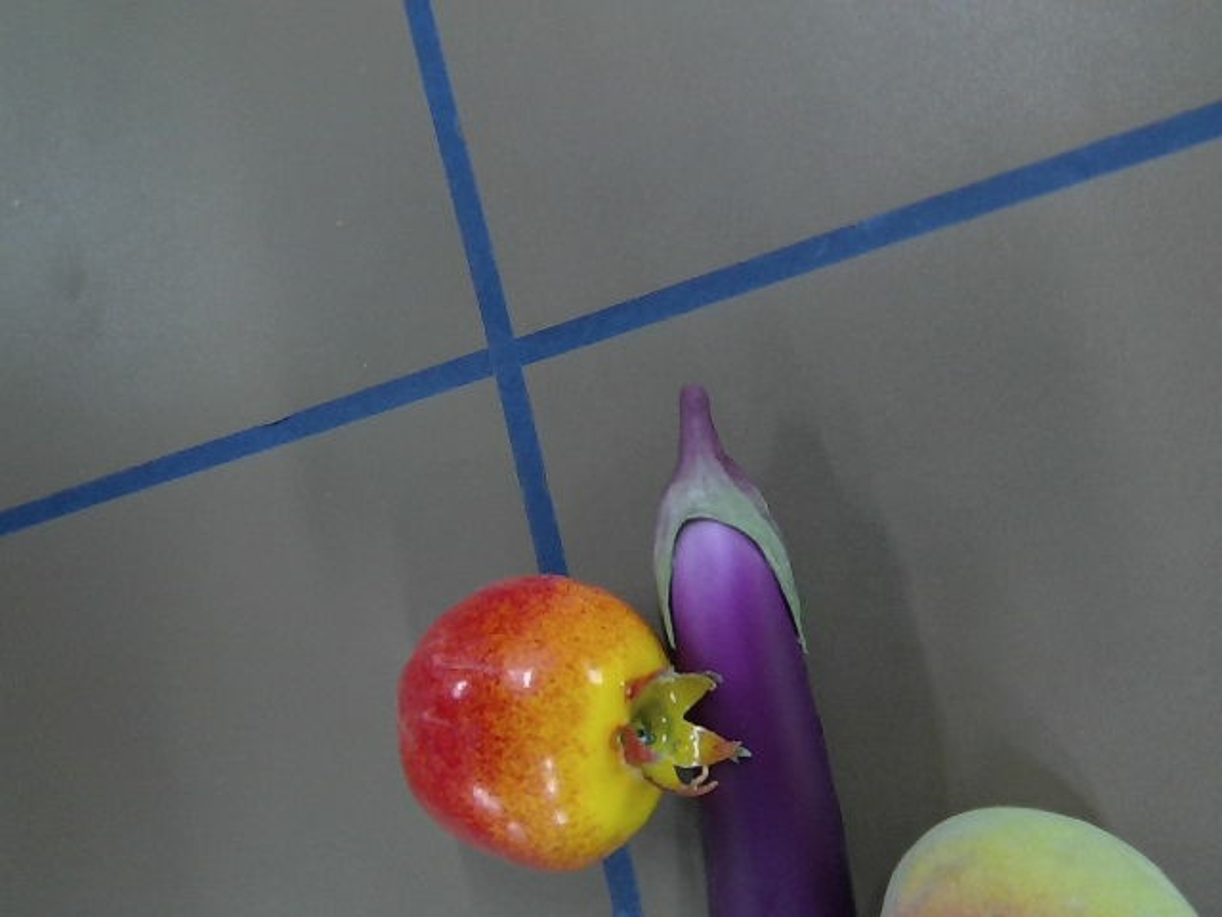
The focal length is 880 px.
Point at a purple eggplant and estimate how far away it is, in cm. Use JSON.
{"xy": [728, 593], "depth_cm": 24.4}
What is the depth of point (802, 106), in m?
0.276
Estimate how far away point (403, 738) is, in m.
0.239
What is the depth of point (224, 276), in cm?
33.9
